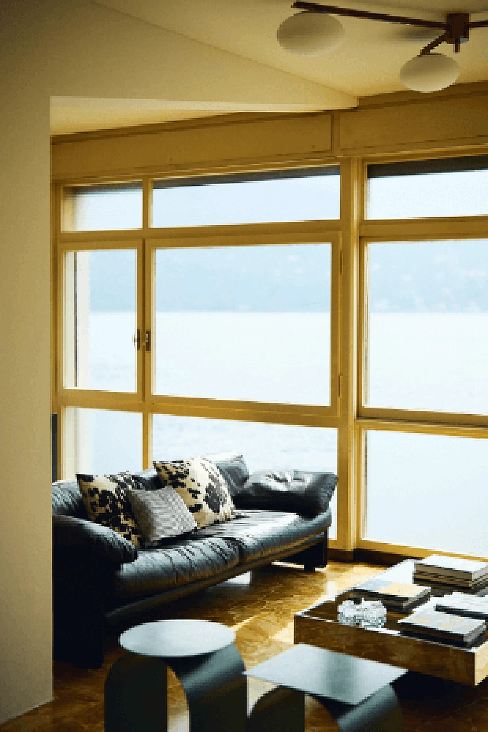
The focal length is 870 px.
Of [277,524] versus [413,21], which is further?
[277,524]

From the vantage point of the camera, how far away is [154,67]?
3.87 m

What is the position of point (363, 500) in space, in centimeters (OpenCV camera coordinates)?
(78, 88, 569)

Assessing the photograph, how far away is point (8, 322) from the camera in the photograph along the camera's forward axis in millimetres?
3346

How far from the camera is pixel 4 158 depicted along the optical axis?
330 centimetres

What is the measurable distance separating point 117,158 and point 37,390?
323cm

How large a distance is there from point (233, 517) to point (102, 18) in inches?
112

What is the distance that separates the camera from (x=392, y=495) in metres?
5.59

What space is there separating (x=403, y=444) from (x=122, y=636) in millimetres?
2979

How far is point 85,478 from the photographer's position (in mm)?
4512

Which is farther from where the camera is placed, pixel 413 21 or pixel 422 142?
pixel 422 142

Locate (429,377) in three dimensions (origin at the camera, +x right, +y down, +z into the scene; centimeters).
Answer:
(115, 7, 542)

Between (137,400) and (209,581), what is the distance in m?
2.22

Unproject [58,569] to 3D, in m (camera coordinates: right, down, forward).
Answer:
(-0.83, 0.91, 3.90)

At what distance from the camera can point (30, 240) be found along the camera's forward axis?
3.41 m

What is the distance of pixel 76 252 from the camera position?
667cm

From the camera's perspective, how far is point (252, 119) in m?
5.71

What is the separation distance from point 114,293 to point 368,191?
6.71ft

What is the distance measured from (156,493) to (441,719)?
1.89 m

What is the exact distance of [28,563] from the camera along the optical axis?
343 cm

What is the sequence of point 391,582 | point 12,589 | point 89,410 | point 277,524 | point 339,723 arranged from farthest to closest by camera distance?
point 89,410 > point 277,524 > point 391,582 > point 12,589 > point 339,723

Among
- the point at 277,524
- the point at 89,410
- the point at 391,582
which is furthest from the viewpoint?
the point at 89,410

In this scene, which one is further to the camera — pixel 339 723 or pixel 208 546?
pixel 208 546
